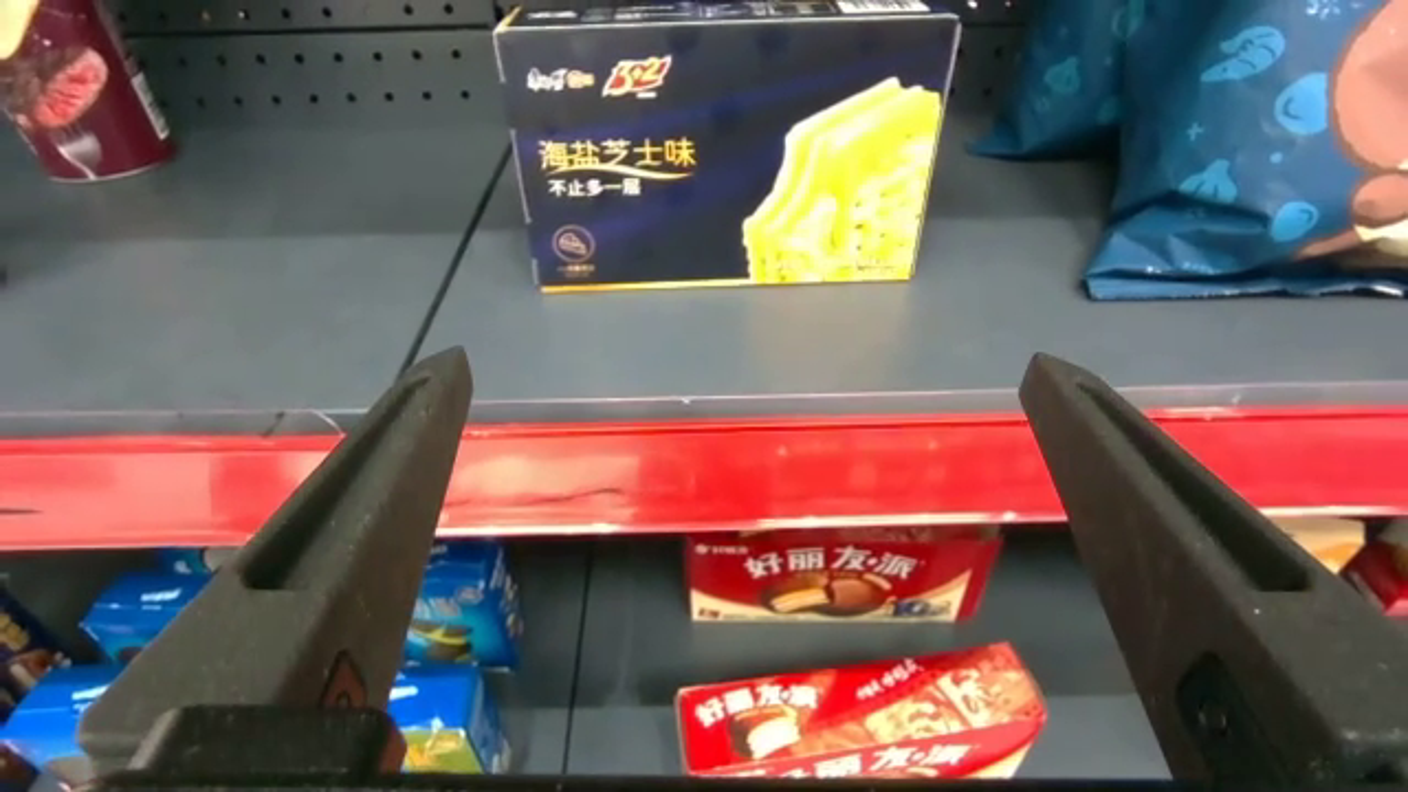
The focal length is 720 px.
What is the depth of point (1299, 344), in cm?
28.0
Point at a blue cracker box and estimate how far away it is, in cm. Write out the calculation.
Pixel: (727, 148)
Edge pixels: (511, 147), (938, 147)
Size in the image = 938 - 511 = 427 px
True size ≈ 17.9 cm
Depth = focal length × true size / size in the image = 720 × 17.9 / 427 = 30.2 cm
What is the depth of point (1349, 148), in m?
0.262
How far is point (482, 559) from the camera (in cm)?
54.9
